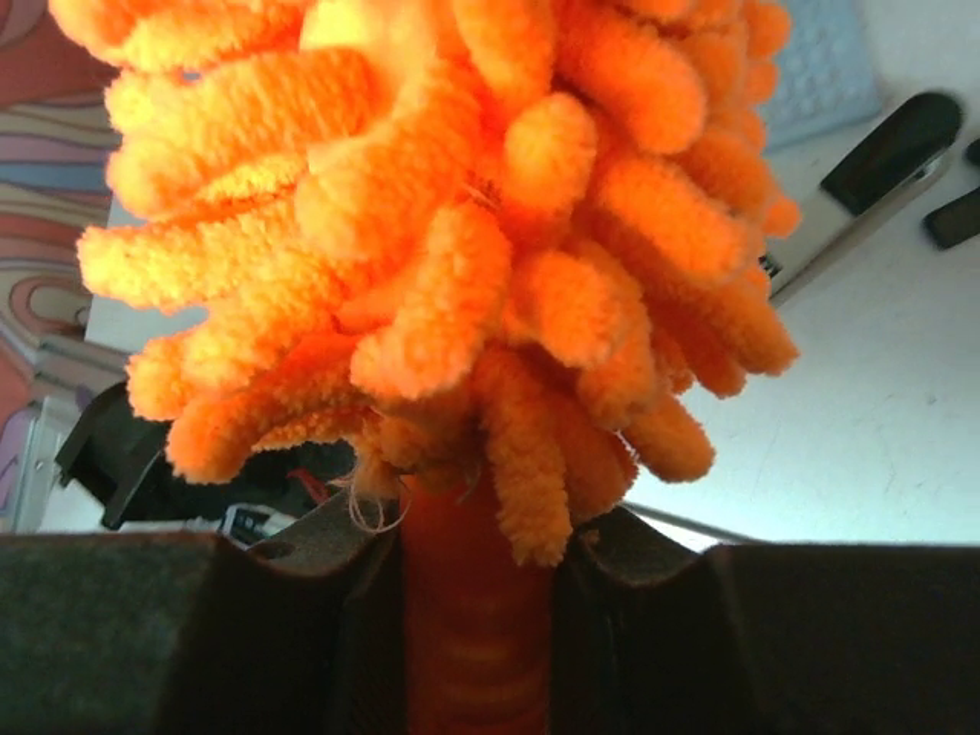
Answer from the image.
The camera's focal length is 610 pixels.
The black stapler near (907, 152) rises 6.2 cm from the work surface.
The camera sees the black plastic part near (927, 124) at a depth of 27.5 cm.
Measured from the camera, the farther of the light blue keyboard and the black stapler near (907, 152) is the light blue keyboard.
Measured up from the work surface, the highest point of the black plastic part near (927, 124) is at 6.2 cm.
